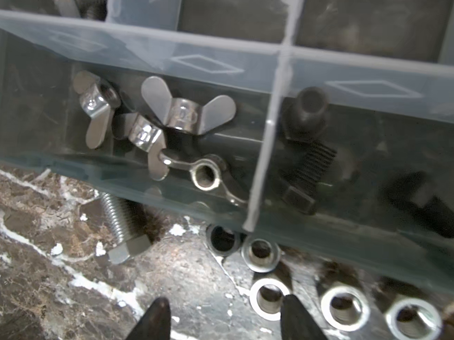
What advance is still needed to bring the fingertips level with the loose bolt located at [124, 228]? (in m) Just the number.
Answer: 0.057
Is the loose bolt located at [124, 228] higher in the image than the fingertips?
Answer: yes
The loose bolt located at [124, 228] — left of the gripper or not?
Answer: yes
